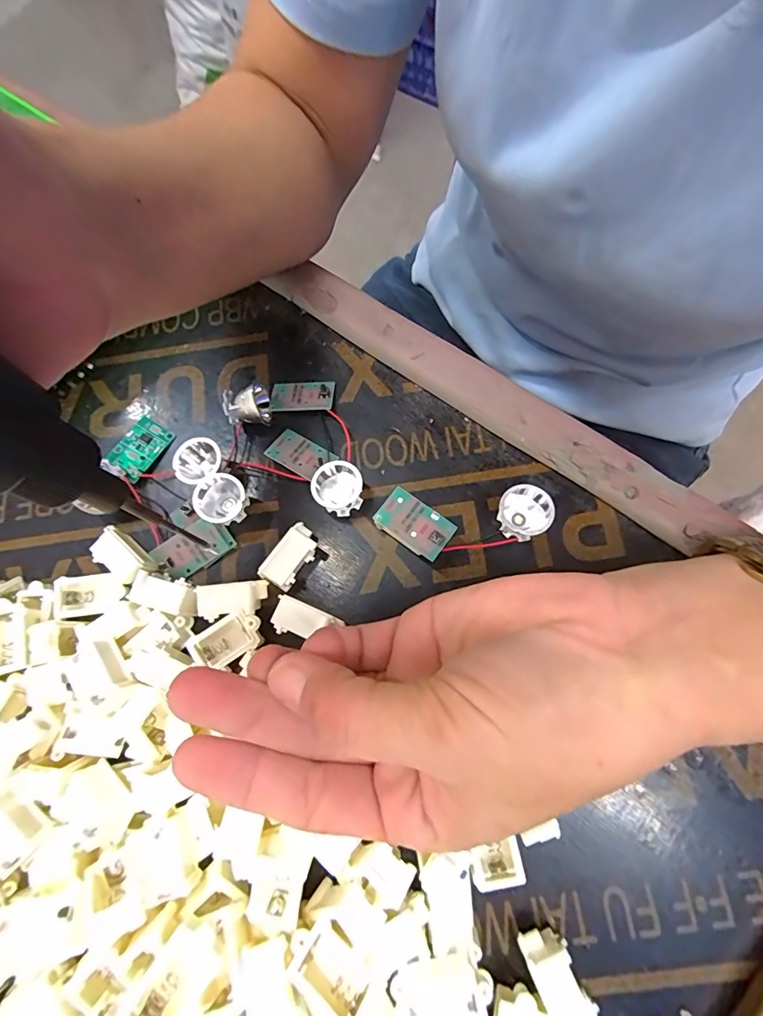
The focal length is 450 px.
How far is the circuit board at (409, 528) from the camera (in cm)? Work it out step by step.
Edge pixels: (383, 502), (446, 546)
True span ≈ 3.3 cm
Span in pixels = √((446 − 383)² + (546 − 502)²) = 77 px
Depth = focal length × true span ÷ span in pixels = 450 × 3.3 ÷ 77 = 19.3 cm
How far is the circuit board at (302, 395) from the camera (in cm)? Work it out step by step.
Edge pixels: (270, 397), (334, 395)
True span ≈ 3.3 cm
Span in pixels = √((334 − 270)² + (397 − 395)²) = 64 px
Depth = focal length × true span ÷ span in pixels = 450 × 3.3 ÷ 64 = 23.2 cm
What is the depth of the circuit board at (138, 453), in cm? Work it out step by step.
Edge pixels: (159, 423), (114, 474)
True span ≈ 3.4 cm
Span in pixels = √((159 − 114)² + (474 − 423)²) = 68 px
Depth = focal length × true span ÷ span in pixels = 450 × 3.4 ÷ 68 = 22.5 cm
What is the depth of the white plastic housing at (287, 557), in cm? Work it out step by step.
Edge pixels: (310, 530), (269, 582)
True span ≈ 3.0 cm
Span in pixels = √((310 − 269)² + (582 − 530)²) = 66 px
Depth = focal length × true span ÷ span in pixels = 450 × 3.0 ÷ 66 = 20.5 cm
